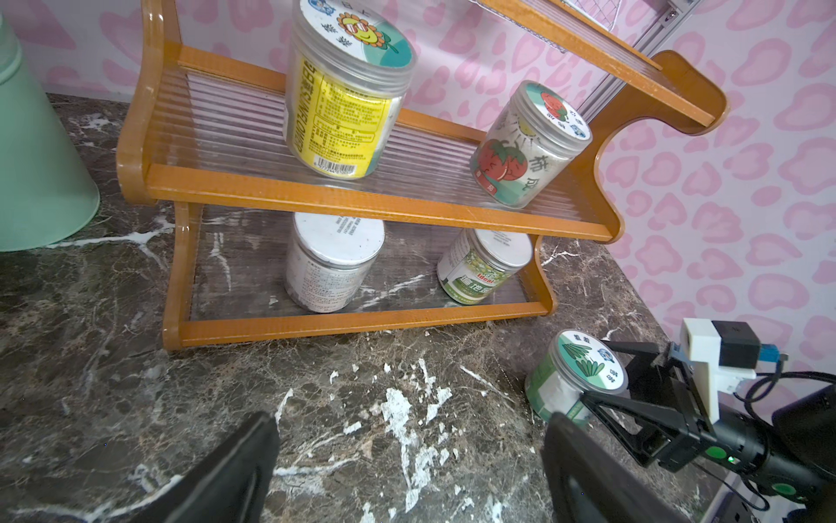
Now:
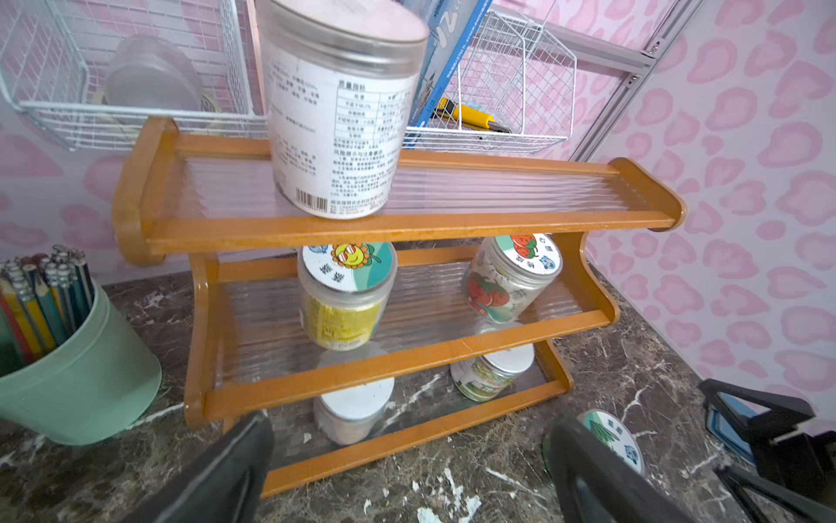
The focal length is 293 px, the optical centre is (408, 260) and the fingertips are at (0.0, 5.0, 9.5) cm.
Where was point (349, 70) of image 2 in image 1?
out of view
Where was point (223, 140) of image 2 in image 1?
out of view
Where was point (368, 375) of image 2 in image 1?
[360, 206]
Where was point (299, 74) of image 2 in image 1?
out of view
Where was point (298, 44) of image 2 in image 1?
out of view
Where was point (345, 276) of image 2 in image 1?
[353, 44]
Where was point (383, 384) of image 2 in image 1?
[371, 238]
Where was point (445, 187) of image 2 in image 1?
out of view
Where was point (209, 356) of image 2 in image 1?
[158, 131]
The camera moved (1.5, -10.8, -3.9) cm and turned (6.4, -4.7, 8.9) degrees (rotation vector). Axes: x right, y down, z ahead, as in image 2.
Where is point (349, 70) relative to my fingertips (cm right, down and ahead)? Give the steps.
Match in image 1: out of view, so can't triangulate
Estimated depth ≈ 12.9 cm
Right of the camera ≈ -2.6 cm
Down from the camera ≈ -7.9 cm
From the fingertips = (right, down, depth) - fingertips = (-2.6, -7.9, 12.9) - (0.0, 5.0, 9.5) = (-2.6, -12.9, 3.4) cm
Would closing now pinch that exact spot? no
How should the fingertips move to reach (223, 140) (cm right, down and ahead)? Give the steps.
Match in image 1: out of view, so can't triangulate
Estimated depth ≈ 21.5 cm
Right of the camera ≈ -13.6 cm
Down from the camera ≈ -8.2 cm
From the fingertips = (right, down, depth) - fingertips = (-13.6, -8.2, 21.5) - (0.0, 5.0, 9.5) = (-13.6, -13.2, 12.0) cm
Would closing now pinch that exact spot? no
